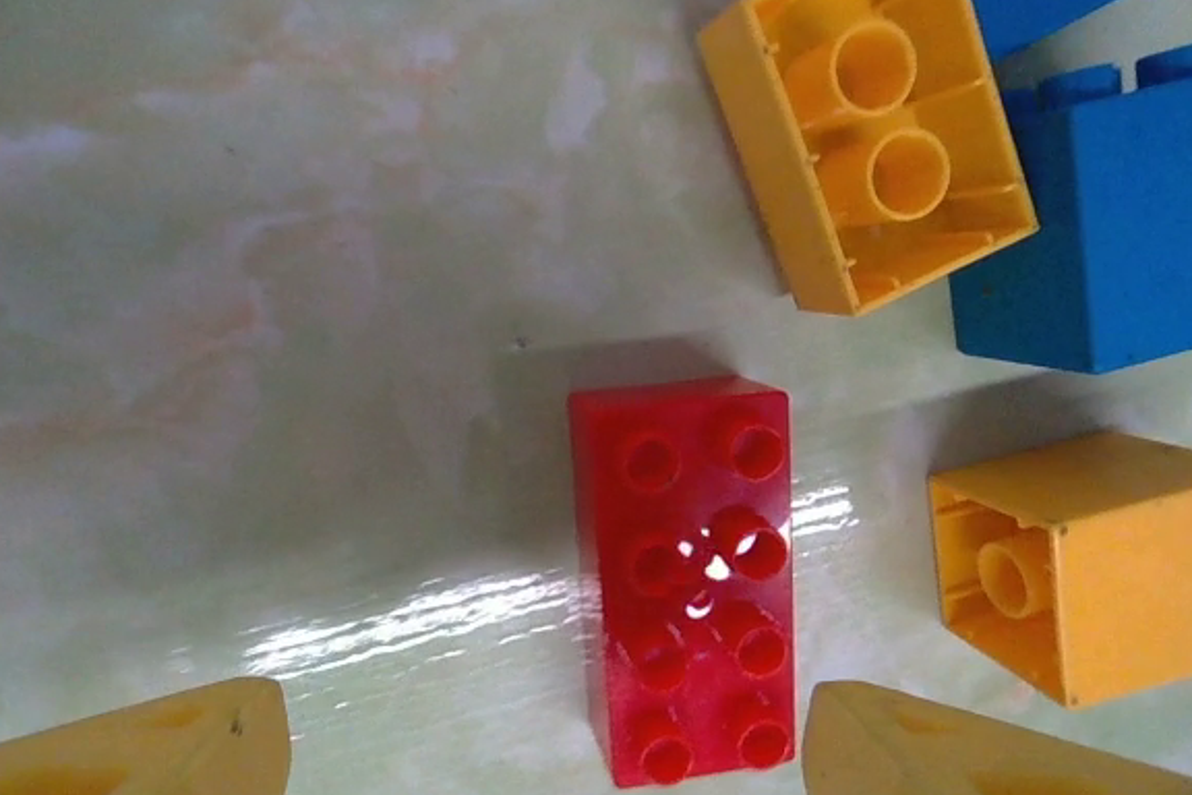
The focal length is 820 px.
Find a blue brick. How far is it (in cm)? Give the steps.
Location: (1095, 292)
Opposite edges: (1074, 73), (1074, 369)
Apparent size = 369 - 73 = 296 px
Actual size ≈ 4.3 cm
Distance from the camera = focal length × actual size / apparent size = 820 × 4.3 / 296 = 11.9 cm
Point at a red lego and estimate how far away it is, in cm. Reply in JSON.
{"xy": [681, 466], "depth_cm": 12.1}
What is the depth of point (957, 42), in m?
0.12
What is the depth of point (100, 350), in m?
0.13
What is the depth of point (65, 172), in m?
0.12
